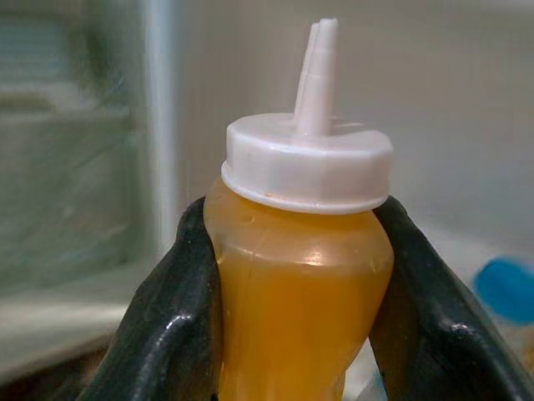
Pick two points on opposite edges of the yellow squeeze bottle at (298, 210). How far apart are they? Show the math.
Actual size ≈ 3.4 cm
Endpoints: (204, 210), (370, 210)
Size in pixels = 370 - 204 = 166 px
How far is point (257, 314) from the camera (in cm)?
6.2
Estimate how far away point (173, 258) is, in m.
0.064
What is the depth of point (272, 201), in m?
0.059
